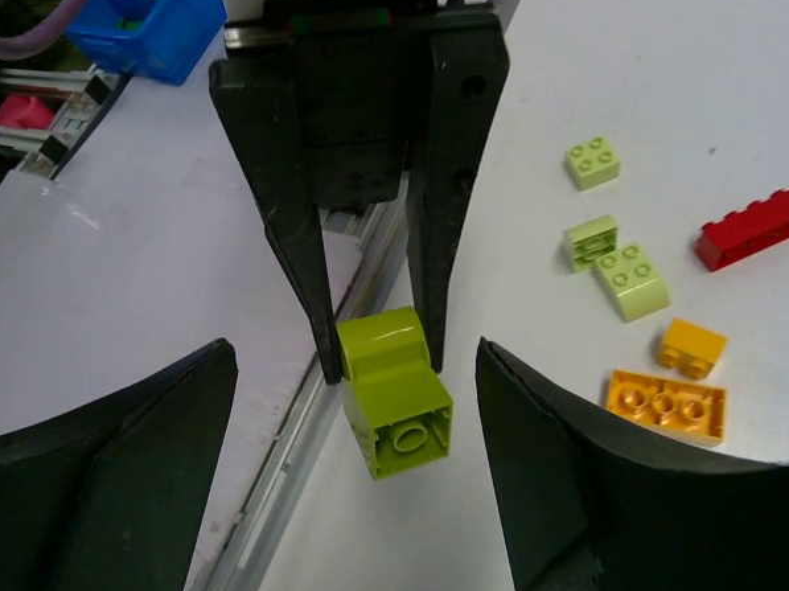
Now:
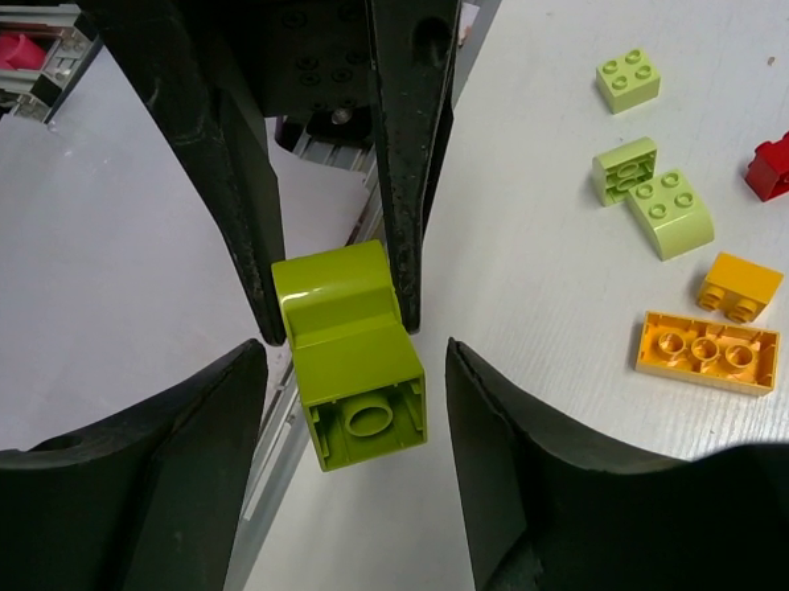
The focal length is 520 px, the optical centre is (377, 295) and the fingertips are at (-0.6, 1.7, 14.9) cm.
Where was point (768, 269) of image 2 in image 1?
[714, 333]
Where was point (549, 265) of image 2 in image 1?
[526, 325]
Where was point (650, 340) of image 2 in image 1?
[617, 395]
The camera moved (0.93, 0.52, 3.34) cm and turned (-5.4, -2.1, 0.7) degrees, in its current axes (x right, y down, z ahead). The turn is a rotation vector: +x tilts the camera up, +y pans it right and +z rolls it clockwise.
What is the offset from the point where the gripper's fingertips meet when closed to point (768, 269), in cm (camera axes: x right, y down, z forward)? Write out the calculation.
In image 1: (714, 333)
Lens distortion: small
Without the rotation = (714, 333) rotated by (5.4, 2.1, -0.7) degrees = (741, 280)
Disparity in x = 741 - 768 = -27 px
Pixels from centre = 741 - 377 = 364 px
Depth = (focal length * move right - pixels from centre * move ahead) / disparity = (520 * 0.93 - 364 * 3.34) / (-27) = (483.6 - 1215.76) / (-27) = -732.16 / (-27) = 27.1 cm
Right of the camera ~ 20.7 cm
Down from the camera ~ -1.4 cm
From the fingertips = (right, down, depth) - fingertips = (20.7, -1.4, 27.1) - (-0.6, 1.7, 14.9) = (21.3, -3.1, 12.2) cm
Between the fingers? no
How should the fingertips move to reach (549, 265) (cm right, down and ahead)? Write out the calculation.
In image 1: (526, 325)
Lens distortion: small
Without the rotation = (526, 325) rotated by (5.4, 2.1, -0.7) degrees = (547, 274)
Disparity in y = 274 - 265 = 9 px, too small to triangulate
Estimated depth ~ 35.2 cm
Right of the camera = (x - centre x) * depth / focal length = (549 - 377) * 35.2 / 520 = 11.6 cm
Down from the camera = (y - centre y) * depth / focal length = (265 - 295) * 35.2 / 520 = -2.0 cm
From the fingertips = (right, down, depth) - fingertips = (11.6, -2.0, 35.2) - (-0.6, 1.7, 14.9) = (12.2, -3.7, 20.3) cm
Between the fingers? no
